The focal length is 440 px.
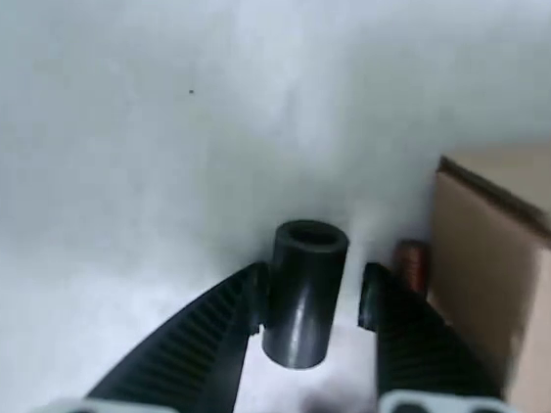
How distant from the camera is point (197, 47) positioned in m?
0.117

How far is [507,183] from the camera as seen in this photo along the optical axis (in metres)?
0.105

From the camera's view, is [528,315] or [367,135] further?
[367,135]

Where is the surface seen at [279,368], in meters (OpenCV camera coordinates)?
(0.001, 0.056, 0.153)

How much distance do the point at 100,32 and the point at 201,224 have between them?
0.058 metres

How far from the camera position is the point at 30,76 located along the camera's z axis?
0.388 feet

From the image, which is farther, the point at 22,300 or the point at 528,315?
the point at 22,300

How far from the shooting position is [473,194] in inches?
4.35

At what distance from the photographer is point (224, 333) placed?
0.339 ft

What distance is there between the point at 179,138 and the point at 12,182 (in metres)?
0.050

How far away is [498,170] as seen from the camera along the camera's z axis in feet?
0.371

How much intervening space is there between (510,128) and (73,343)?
0.152m

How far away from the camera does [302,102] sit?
0.121 meters

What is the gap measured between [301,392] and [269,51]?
0.376 feet

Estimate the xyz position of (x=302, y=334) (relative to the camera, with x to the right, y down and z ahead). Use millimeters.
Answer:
(8, 36, 123)

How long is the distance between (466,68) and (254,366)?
11.5cm

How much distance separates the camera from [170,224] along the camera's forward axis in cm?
13.4

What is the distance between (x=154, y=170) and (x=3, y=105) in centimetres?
4.2

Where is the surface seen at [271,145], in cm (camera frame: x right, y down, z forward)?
(-0.1, -1.7, 12.5)

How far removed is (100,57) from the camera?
0.385 ft
